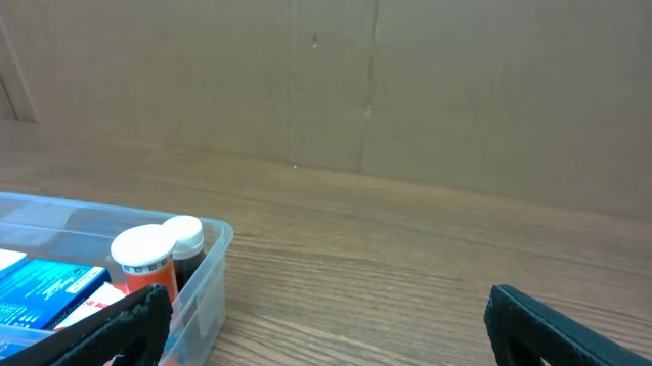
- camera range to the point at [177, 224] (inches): 10.1
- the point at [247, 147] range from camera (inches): 27.4
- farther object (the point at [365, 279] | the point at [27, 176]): point at [27, 176]
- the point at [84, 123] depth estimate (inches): 30.9
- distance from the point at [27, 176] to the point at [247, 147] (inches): 15.0
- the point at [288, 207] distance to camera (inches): 20.5
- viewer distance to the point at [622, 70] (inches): 18.7
